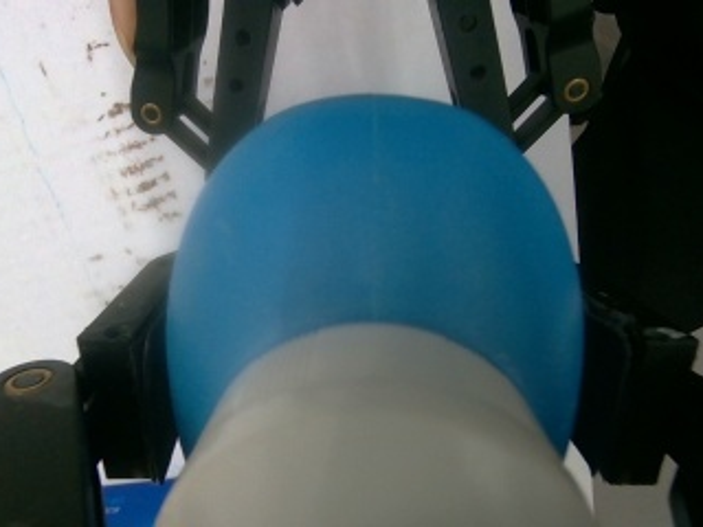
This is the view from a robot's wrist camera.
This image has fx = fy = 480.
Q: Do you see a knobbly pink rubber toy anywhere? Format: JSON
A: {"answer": false}
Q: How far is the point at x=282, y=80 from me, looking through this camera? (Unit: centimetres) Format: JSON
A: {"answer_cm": 25.5}
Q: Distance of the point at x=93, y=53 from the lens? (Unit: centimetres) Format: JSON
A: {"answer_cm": 25.0}
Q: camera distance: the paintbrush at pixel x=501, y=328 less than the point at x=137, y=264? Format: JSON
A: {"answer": null}
